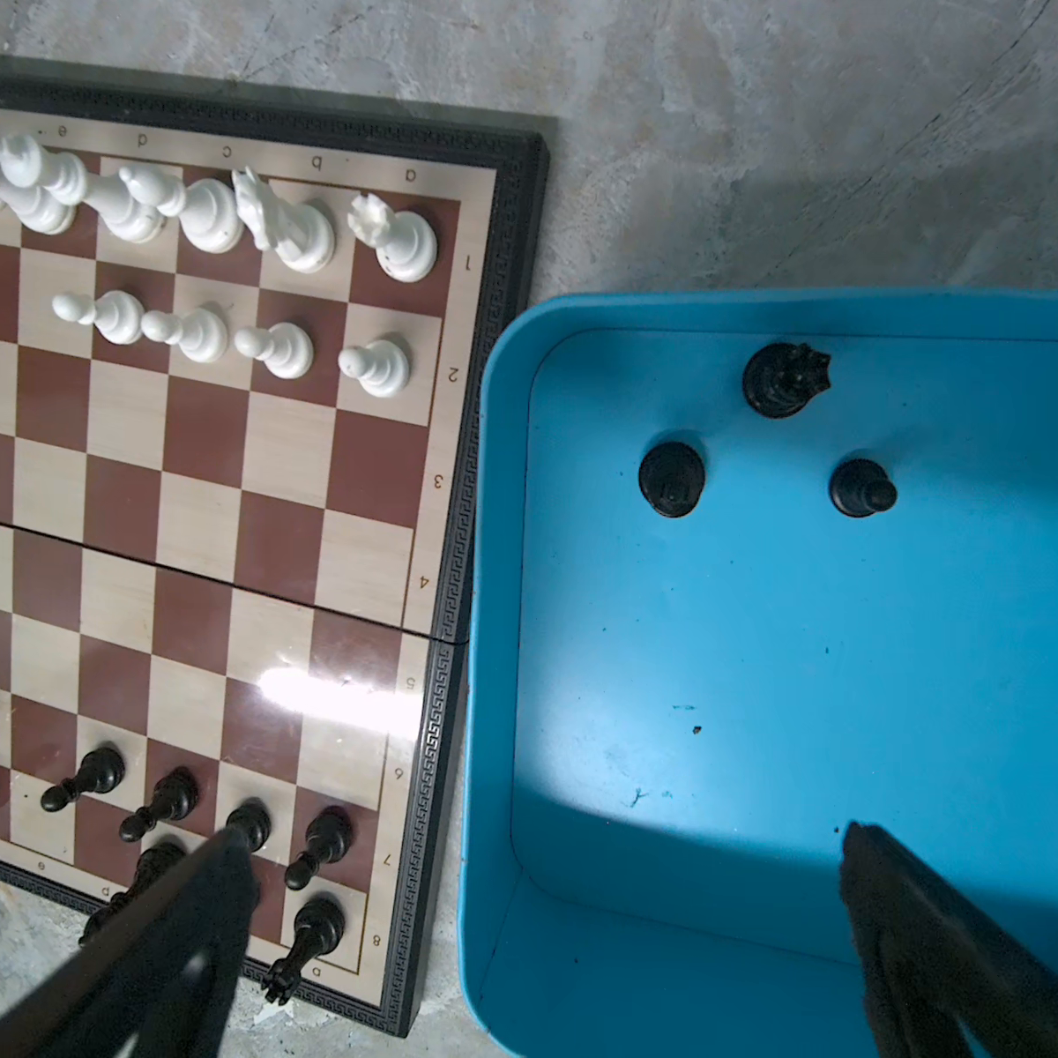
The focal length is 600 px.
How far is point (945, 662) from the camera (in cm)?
17.5
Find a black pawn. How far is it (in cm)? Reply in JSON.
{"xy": [328, 831], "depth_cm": 20.3}
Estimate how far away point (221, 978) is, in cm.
8.3
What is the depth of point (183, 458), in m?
0.202
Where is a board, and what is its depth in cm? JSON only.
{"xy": [152, 548], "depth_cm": 20.9}
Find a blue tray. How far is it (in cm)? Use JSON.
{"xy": [1045, 670], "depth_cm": 17.0}
